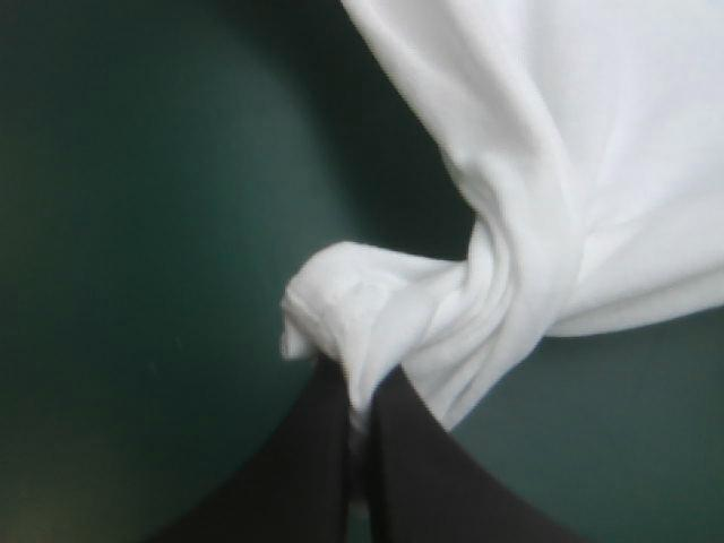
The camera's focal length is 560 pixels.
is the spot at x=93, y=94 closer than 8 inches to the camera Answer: No.
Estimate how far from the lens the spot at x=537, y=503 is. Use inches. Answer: 8.5
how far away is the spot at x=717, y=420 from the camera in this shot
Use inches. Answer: 9.1
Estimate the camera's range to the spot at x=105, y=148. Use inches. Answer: 10.0
